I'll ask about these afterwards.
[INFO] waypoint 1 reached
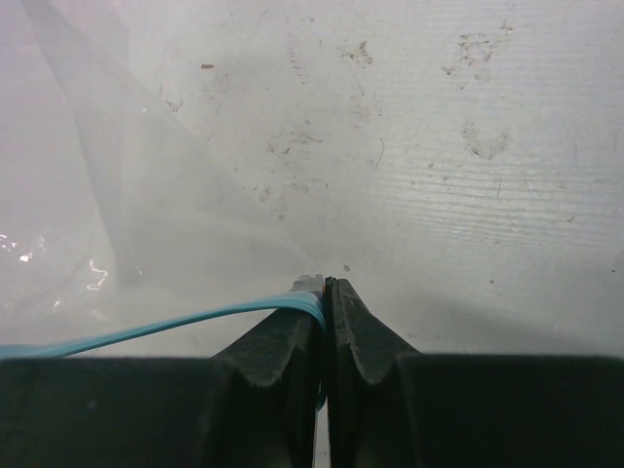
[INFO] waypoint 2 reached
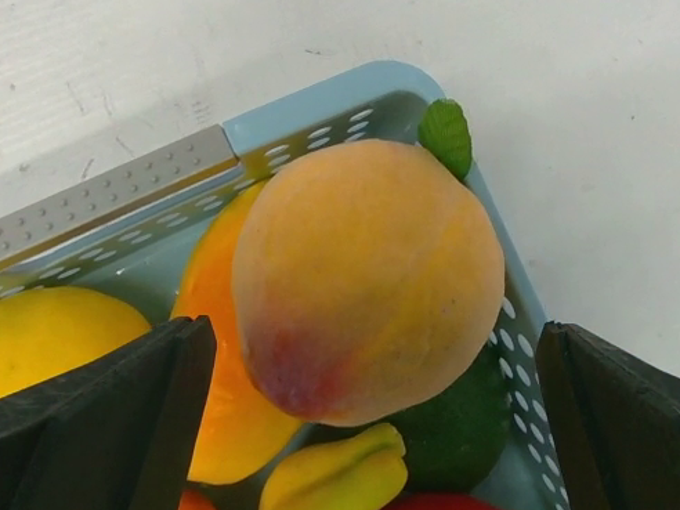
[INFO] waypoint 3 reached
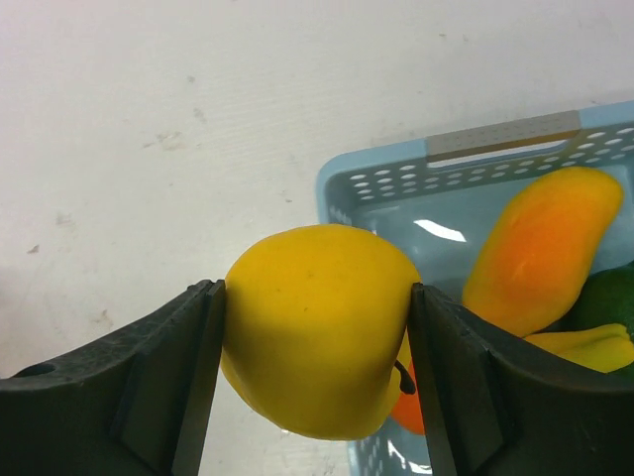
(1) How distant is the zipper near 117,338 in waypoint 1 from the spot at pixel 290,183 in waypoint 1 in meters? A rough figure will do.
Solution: 0.20 m
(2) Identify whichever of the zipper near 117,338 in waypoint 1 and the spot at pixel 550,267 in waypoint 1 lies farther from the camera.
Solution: The zipper near 117,338 in waypoint 1
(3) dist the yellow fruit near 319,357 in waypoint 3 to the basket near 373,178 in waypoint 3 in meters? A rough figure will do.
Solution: 0.16 m
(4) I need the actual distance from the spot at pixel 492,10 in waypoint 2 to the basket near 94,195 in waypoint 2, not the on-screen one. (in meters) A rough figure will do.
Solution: 0.19 m
